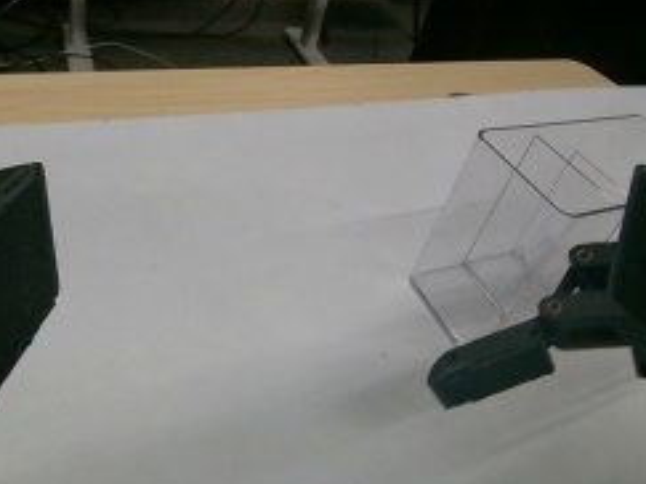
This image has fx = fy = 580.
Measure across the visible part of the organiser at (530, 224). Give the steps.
Real size ~ 14.3 cm
Edge pixels: (425, 301), (614, 118)
Apparent size = sqrt((614 - 425)**2 + (301 - 118)**2) = 263 px
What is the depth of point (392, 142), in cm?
43.9
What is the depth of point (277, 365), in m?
0.269
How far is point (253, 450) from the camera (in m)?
0.236
